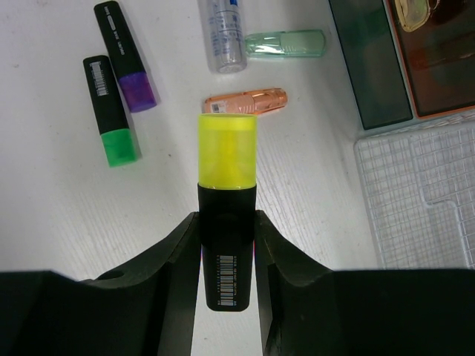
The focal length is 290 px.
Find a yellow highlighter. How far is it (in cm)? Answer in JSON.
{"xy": [226, 135], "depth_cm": 12.2}
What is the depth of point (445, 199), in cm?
33.5
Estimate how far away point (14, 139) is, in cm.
27.4
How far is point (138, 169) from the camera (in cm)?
29.0
